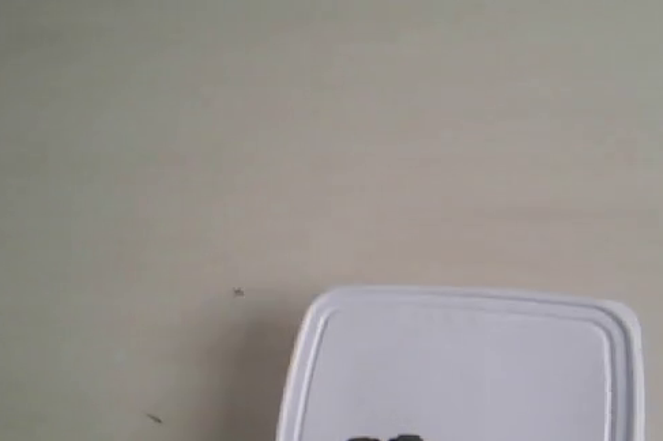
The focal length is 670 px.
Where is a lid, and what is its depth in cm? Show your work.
Position in the image: (516, 384)
Opposite edges: (285, 390), (643, 438)
Size in pixels = sqrt((643 - 285)**2 + (438 - 390)**2) = 361 px
Real size ~ 18.7 cm
Depth = focal length * real size / size in pixels = 670 * 18.7 / 361 = 34.7 cm
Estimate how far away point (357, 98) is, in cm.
53.7
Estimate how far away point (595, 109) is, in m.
0.47
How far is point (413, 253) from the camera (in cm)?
46.9
